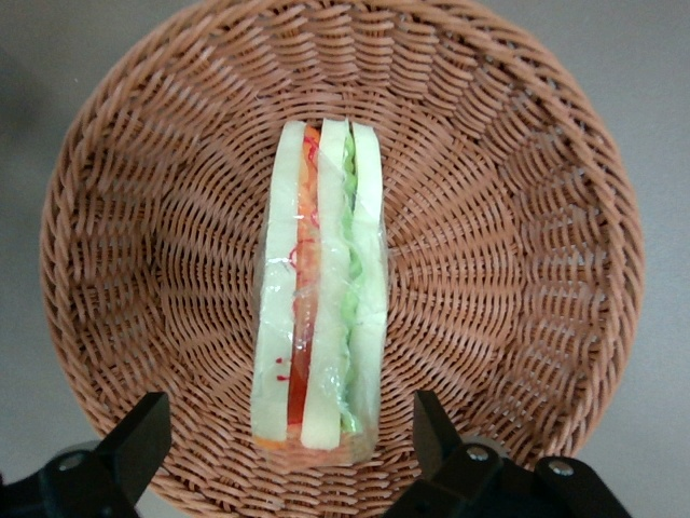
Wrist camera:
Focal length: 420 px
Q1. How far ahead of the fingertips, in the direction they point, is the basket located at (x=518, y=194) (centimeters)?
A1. Close to 7.6 cm.

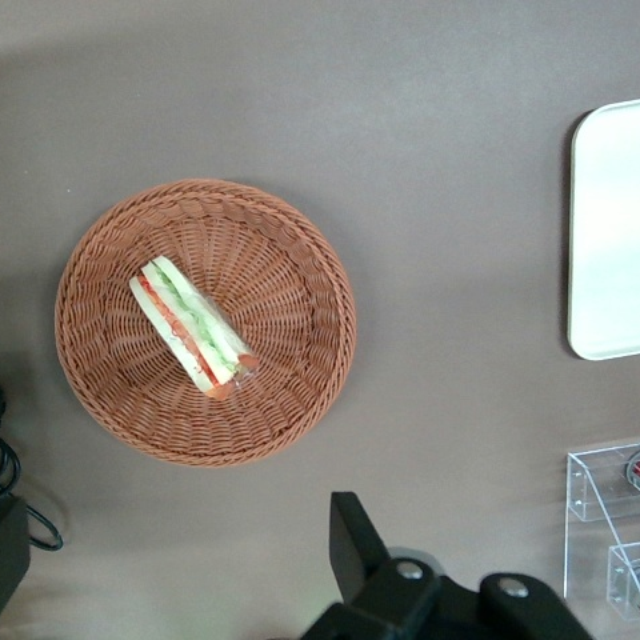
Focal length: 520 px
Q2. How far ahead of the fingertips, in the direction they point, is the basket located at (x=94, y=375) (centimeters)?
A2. Close to 36.3 cm.

